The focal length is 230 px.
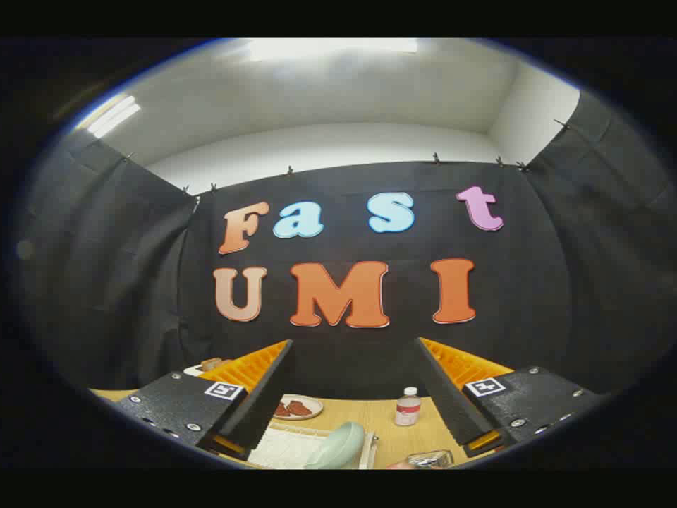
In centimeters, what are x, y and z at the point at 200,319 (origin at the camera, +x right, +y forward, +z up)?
(-61.3, 82.9, -32.5)

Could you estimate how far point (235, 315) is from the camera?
2.675ft

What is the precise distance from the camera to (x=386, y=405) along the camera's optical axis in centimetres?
56.0

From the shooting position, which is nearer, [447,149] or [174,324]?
[174,324]

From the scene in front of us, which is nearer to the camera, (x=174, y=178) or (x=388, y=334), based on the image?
(x=388, y=334)

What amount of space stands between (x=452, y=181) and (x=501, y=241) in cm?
35.6

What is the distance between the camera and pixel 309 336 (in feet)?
2.398

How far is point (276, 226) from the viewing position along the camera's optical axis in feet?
2.986

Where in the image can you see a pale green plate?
[337, 446]

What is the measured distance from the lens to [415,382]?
1.994ft

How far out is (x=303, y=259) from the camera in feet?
2.738

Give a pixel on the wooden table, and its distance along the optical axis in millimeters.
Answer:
(383, 416), 481 millimeters

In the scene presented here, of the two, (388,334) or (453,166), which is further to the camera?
(453,166)

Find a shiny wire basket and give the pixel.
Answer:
(431, 459)

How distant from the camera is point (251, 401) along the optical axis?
6.5cm

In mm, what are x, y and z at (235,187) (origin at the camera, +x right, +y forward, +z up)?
(-537, 1052, 399)

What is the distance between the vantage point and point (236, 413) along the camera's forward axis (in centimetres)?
5.5

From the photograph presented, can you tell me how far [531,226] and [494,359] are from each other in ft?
2.088

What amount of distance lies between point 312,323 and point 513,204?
0.997 meters

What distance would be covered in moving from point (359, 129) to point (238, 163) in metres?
1.106

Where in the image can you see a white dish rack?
[288,448]
